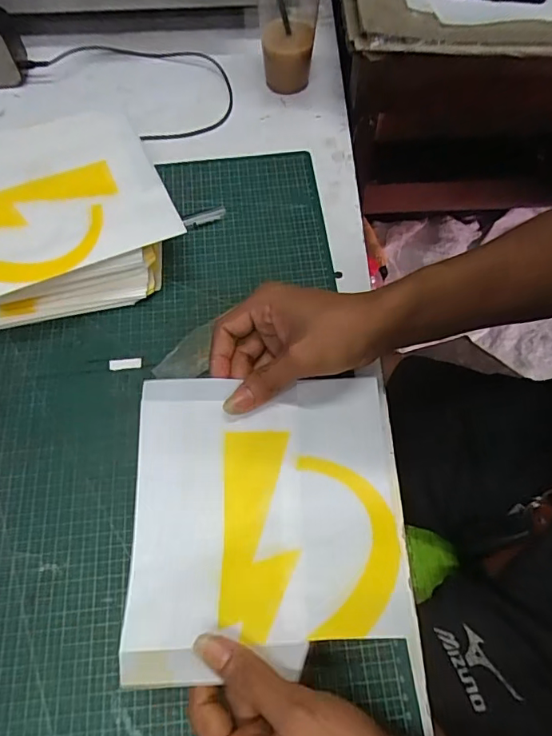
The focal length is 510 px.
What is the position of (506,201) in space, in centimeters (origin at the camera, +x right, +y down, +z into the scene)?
(49.8, -36.0, 109.5)

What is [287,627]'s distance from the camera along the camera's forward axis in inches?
11.78

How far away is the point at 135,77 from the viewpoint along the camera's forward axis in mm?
617

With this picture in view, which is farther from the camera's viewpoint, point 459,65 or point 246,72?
point 246,72

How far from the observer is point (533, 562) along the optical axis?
1.479 feet

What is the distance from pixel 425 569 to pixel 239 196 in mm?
443

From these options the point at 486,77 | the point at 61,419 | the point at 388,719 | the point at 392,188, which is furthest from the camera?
the point at 392,188

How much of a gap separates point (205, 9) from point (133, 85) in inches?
5.15

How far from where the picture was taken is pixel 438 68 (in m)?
0.520

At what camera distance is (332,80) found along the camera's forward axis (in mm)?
614

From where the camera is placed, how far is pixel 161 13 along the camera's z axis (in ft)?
2.037

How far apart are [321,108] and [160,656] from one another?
568 mm

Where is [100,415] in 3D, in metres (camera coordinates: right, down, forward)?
(-0.145, 0.039, 0.414)

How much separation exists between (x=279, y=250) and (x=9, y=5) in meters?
0.485

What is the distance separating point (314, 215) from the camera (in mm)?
506

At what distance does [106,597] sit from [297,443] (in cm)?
17.2

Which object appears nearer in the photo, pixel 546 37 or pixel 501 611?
pixel 501 611

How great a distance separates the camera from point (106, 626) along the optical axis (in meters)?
0.348

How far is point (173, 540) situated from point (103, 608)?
0.248ft

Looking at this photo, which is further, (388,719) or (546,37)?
(546,37)

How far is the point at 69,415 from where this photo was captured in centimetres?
41.5

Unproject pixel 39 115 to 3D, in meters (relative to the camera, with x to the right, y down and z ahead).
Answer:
(-0.301, -0.321, 0.631)

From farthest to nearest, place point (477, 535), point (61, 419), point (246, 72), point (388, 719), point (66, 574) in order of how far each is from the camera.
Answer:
point (246, 72) → point (477, 535) → point (61, 419) → point (66, 574) → point (388, 719)
